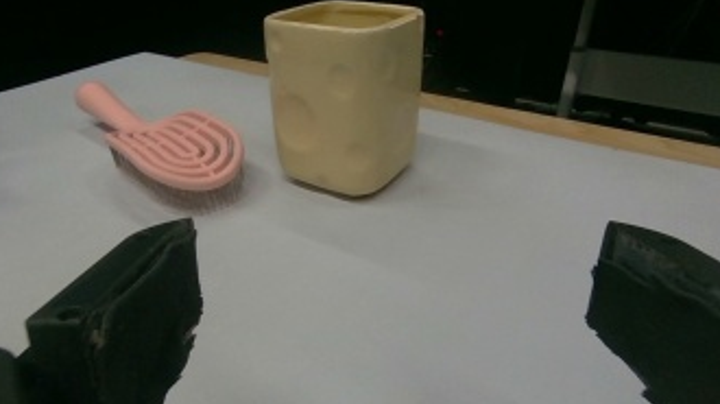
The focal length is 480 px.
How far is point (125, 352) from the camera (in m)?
0.07
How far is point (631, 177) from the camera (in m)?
0.34
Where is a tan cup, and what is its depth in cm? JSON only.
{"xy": [345, 44], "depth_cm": 26.0}
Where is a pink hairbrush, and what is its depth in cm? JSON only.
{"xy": [182, 151], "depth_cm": 31.9}
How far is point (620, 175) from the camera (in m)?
0.34
